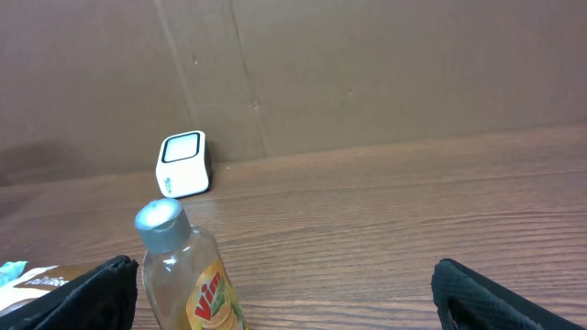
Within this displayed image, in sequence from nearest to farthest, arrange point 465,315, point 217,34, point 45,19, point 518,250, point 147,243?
point 465,315 < point 147,243 < point 518,250 < point 217,34 < point 45,19

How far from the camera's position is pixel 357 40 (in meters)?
0.52

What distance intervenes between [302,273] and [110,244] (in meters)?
0.32

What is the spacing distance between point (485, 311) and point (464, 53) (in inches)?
21.61

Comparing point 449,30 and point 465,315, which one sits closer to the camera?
point 465,315

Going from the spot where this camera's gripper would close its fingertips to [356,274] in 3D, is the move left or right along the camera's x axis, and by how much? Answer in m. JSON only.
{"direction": "right", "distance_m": 0.071}

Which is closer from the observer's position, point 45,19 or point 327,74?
point 327,74

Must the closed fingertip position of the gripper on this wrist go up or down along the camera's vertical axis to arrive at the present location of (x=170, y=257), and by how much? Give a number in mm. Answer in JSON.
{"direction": "down", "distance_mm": 27}

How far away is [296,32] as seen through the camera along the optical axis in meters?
0.53

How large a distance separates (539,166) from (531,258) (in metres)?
0.21

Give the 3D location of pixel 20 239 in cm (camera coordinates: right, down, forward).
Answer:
(-47.9, 13.5, 52.2)

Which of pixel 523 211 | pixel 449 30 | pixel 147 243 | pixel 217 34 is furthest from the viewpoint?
pixel 217 34

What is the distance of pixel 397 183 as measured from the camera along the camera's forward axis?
469 millimetres

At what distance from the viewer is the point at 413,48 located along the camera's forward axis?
20.20 inches

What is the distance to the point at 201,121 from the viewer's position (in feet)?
2.12

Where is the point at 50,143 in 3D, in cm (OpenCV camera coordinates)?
(-60.7, -5.1, 74.4)

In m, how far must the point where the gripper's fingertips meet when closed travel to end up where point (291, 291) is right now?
0.24

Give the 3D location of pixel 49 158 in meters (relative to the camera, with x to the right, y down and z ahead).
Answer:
(-0.628, -0.015, 0.768)

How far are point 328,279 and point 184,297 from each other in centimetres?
17.2

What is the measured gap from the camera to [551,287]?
0.27 metres

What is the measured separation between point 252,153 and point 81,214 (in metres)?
0.35

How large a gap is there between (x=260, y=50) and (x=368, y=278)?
43.5 centimetres

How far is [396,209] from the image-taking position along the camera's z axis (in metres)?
0.41

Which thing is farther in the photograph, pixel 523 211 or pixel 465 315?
pixel 523 211

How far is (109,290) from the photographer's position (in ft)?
0.27

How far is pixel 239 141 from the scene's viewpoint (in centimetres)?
65.3

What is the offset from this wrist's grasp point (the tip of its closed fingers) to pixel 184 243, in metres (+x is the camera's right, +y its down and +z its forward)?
(-0.071, 0.019, 0.104)
